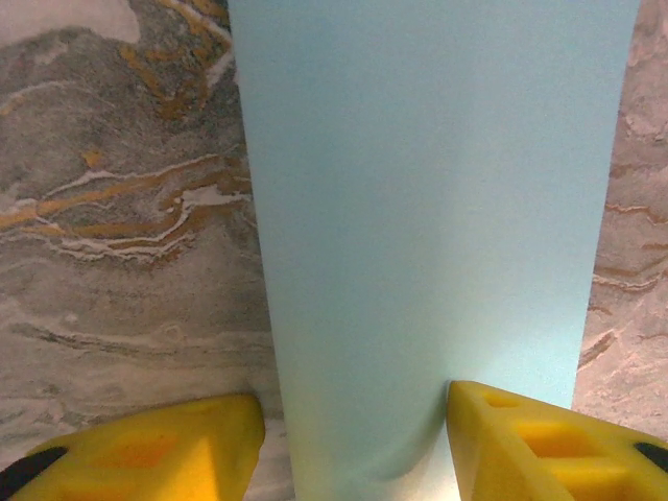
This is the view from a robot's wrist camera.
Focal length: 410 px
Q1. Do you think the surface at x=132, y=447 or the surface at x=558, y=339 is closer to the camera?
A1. The surface at x=132, y=447

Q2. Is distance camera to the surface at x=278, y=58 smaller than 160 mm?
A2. Yes

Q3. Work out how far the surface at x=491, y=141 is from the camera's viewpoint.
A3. Approx. 86 mm

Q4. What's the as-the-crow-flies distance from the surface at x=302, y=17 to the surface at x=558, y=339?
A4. Approx. 104 mm

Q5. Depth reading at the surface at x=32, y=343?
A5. Approx. 71 mm

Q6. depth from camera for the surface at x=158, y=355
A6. Approx. 79 mm

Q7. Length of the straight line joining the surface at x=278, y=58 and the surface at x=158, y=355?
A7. Approx. 59 mm

